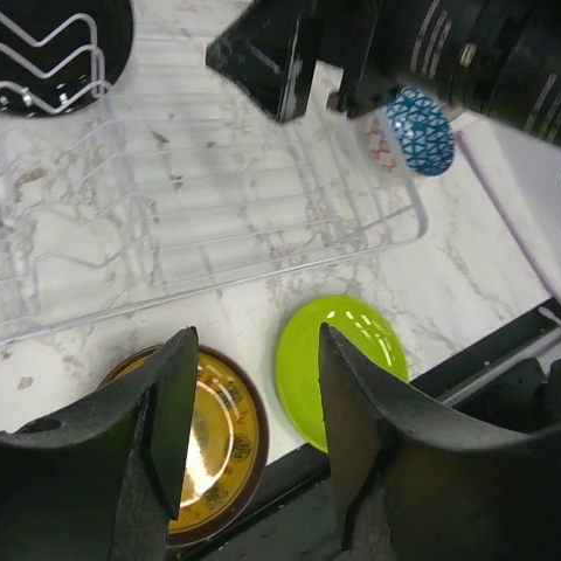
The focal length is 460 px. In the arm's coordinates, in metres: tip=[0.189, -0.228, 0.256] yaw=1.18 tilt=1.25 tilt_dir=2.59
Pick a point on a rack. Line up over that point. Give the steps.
Rack: at (28, 227)
Going straight down, the gripper lands at: (125, 399)
Error right in the picture ≈ -0.089 m
Error up in the picture ≈ 0.130 m
Picture right, in the arm's axes = (cos(yaw), sin(yaw)) = (cos(1.18), sin(1.18)) = (0.381, 0.925)
Picture up, in the arm's axes = (-sin(yaw), cos(yaw)) = (-0.925, 0.381)
Move = error right * picture right + error up * picture up = -0.089 * (0.381, 0.925) + 0.130 * (-0.925, 0.381) = (-0.154, -0.033) m
Target = tip + move = (0.189, -0.228) + (-0.154, -0.033) = (0.035, -0.261) m
Distance to move = sqrt((-0.154)^2 + (-0.033)^2) = 0.157 m
Lined up before the move (within 0.02 m)? 0.157 >= 0.02, so no
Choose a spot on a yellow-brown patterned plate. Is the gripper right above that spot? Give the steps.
Yellow-brown patterned plate: at (228, 441)
Going straight down, the gripper lands at: (125, 399)
Error right in the picture ≈ 0.085 m
Error up in the picture ≈ -0.031 m
Picture right, in the arm's axes = (cos(yaw), sin(yaw)) = (cos(1.18), sin(1.18)) = (0.381, 0.925)
Picture up, in the arm's axes = (-sin(yaw), cos(yaw)) = (-0.925, 0.381)
Move = error right * picture right + error up * picture up = 0.085 * (0.381, 0.925) + (-0.031) * (-0.925, 0.381) = (0.061, 0.067) m
Target = tip + move = (0.189, -0.228) + (0.061, 0.067) = (0.250, -0.161) m
Distance to move = sqrt(0.061^2 + 0.067^2) = 0.091 m
Lined up (within 0.02 m)? 0.091 >= 0.02, so no
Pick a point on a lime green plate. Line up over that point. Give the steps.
Lime green plate: at (361, 324)
Going straight down, the gripper lands at: (125, 399)
Error right in the picture ≈ 0.220 m
Error up in the picture ≈ 0.080 m
Picture right, in the arm's axes = (cos(yaw), sin(yaw)) = (cos(1.18), sin(1.18)) = (0.381, 0.925)
Picture up, in the arm's axes = (-sin(yaw), cos(yaw)) = (-0.925, 0.381)
Move = error right * picture right + error up * picture up = 0.220 * (0.381, 0.925) + 0.080 * (-0.925, 0.381) = (0.010, 0.234) m
Target = tip + move = (0.189, -0.228) + (0.010, 0.234) = (0.199, 0.006) m
Distance to move = sqrt(0.010^2 + 0.234^2) = 0.234 m
Lined up before the move (within 0.02 m)? 0.234 >= 0.02, so no
